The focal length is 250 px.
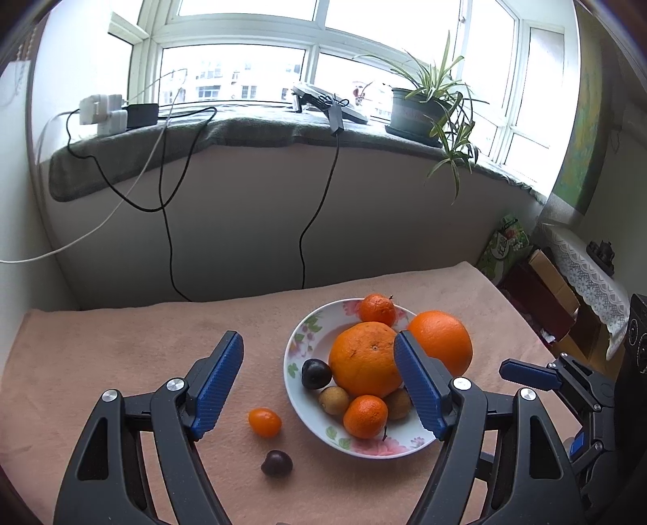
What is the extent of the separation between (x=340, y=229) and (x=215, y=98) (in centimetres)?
90.5

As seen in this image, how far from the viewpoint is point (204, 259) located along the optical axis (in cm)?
39.3

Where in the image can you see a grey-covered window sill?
(243, 129)

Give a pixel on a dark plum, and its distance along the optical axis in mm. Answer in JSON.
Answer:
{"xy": [277, 463], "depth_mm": 145}

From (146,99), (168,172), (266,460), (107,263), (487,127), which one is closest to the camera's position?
(266,460)

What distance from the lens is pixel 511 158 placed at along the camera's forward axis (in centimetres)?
142.2

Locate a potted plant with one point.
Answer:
(429, 105)

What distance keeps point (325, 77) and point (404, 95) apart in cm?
71.4

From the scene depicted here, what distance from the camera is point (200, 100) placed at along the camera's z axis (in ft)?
2.64

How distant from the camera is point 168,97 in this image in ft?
2.39

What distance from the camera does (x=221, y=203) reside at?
1.146ft

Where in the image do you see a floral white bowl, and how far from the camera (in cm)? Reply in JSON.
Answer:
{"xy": [301, 339], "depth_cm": 23.3}

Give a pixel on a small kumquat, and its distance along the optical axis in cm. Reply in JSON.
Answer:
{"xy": [265, 422], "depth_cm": 17.0}

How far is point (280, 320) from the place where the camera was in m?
0.28

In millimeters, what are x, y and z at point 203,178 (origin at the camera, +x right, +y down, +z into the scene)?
(-167, -131, 315)

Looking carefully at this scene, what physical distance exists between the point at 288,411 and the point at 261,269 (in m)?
0.30

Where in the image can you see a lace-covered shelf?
(582,279)

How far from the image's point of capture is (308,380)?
191 millimetres

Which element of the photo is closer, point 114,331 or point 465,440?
point 465,440

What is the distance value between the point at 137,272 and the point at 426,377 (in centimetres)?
45.5

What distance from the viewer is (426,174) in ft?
1.51

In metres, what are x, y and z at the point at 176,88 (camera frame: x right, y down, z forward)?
(-0.604, -0.771, 0.720)

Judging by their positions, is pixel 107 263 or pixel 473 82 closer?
pixel 107 263
